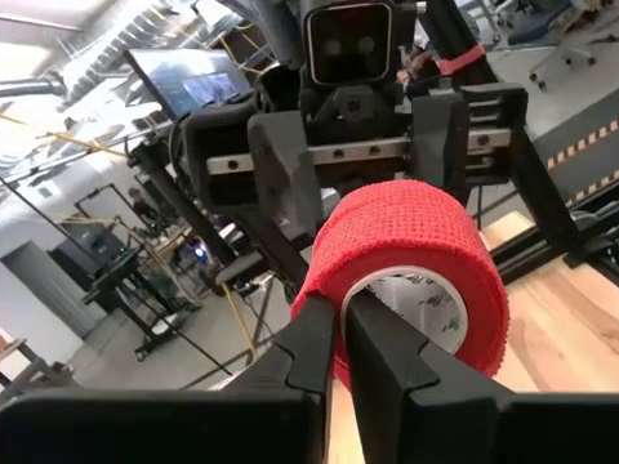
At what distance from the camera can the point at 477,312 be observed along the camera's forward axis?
0.10m

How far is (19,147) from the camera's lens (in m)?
4.41

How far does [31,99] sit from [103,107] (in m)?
0.70

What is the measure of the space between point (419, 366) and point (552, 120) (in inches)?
137.91

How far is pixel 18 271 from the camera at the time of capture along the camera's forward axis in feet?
16.75

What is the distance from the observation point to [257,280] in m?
1.17

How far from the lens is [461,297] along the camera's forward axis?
10.0 cm

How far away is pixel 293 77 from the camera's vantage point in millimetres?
287

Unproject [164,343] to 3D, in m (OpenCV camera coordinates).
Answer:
(-1.547, 1.189, 4.406)

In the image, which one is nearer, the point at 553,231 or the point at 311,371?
the point at 311,371

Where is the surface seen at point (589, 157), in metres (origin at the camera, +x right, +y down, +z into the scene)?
(1.571, -0.415, 2.347)

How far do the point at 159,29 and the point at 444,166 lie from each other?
4937mm

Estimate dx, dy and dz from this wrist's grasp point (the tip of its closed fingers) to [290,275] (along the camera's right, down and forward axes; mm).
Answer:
(-37, 44, 512)

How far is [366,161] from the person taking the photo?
0.24m

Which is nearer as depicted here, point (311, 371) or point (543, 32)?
point (311, 371)

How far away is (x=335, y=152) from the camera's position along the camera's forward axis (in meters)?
0.23

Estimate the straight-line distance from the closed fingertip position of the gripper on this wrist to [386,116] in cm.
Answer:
15.1

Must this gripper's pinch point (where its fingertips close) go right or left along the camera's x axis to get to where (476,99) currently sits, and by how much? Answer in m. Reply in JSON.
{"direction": "right", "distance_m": 0.082}

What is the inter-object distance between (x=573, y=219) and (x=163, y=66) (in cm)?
87.5

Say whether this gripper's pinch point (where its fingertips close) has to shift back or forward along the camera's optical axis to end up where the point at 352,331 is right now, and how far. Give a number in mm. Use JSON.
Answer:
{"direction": "back", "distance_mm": 19}

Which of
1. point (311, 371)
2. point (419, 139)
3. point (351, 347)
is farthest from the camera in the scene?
point (419, 139)

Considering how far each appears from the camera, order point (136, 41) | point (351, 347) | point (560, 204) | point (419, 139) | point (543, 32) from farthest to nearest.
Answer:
point (136, 41) > point (543, 32) > point (560, 204) > point (419, 139) > point (351, 347)

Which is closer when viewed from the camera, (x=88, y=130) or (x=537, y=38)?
(x=537, y=38)

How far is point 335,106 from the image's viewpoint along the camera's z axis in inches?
9.08

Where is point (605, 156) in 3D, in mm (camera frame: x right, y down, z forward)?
(1598, -407, 2262)

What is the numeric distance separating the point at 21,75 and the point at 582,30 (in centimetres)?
522.8

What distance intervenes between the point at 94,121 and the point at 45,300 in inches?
93.35
